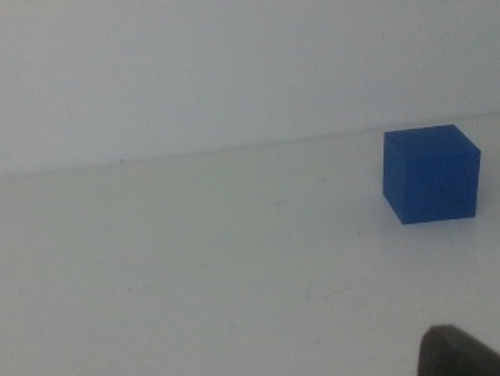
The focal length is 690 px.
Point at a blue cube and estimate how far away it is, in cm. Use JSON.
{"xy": [430, 154], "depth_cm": 47.4}
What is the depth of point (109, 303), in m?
0.459
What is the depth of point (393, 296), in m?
0.426
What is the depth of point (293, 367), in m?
0.381
